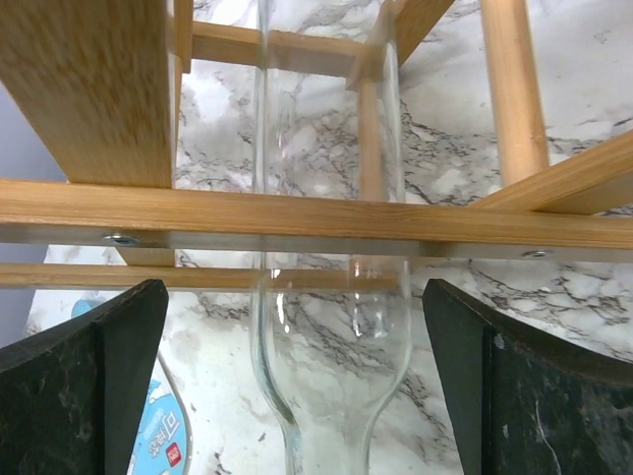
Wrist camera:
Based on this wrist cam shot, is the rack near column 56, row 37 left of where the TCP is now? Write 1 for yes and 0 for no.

1

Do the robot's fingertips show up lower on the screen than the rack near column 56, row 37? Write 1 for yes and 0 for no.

1

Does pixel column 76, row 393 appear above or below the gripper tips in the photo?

below

